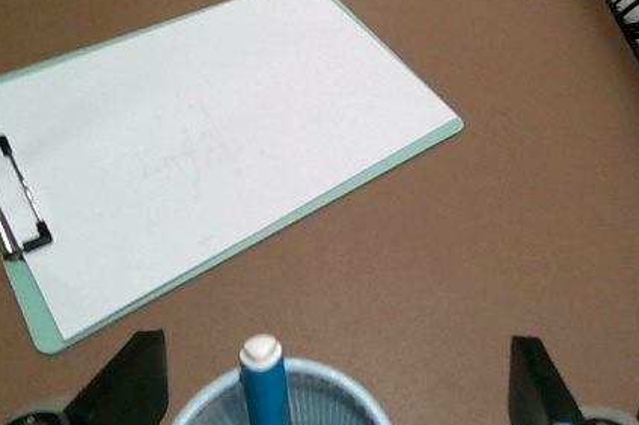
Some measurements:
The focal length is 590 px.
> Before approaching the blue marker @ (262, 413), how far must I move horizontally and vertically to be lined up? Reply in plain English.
To point right at the blue marker @ (262, 413), I need to shift 32 mm to the left and 45 mm down.
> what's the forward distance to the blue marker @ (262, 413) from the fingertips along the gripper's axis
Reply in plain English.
Along the gripper's pointing direction, the blue marker @ (262, 413) lies ahead of the fingertips by 40 mm.
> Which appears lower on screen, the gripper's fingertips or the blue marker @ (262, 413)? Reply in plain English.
The blue marker @ (262, 413) is lower in the picture.
